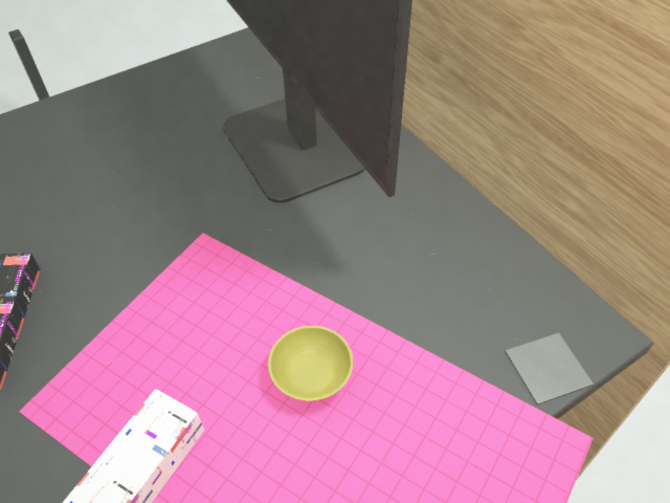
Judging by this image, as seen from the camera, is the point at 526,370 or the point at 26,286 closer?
the point at 526,370

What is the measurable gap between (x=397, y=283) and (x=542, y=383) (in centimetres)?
22.0

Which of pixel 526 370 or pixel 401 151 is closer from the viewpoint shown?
pixel 526 370

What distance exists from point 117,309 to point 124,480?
0.253 m

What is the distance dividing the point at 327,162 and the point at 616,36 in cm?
43.2

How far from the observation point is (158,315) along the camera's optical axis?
2.642 feet

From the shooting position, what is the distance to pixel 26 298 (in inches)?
32.02

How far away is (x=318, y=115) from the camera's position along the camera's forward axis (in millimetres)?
1046

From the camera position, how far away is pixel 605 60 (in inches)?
29.98

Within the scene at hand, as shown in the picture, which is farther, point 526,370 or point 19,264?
point 19,264

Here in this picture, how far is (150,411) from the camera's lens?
0.672 meters

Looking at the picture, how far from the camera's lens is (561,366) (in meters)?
0.751

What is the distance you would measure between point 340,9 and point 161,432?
1.584 feet

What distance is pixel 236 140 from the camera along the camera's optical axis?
100.8 cm

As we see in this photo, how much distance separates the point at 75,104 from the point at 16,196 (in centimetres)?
22.6

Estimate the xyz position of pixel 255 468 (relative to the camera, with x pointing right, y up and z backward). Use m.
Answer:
(-0.085, -0.235, -0.678)

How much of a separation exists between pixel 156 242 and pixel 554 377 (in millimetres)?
556

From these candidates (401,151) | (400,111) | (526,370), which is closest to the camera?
(400,111)

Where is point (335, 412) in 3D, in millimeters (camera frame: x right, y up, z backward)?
(1, -184, -718)

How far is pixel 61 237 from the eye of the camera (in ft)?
2.931

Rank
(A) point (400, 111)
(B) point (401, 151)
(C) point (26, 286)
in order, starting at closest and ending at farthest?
(A) point (400, 111), (C) point (26, 286), (B) point (401, 151)

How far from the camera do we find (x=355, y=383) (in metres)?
0.742

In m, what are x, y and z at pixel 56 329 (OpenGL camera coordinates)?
(-0.354, -0.099, -0.795)
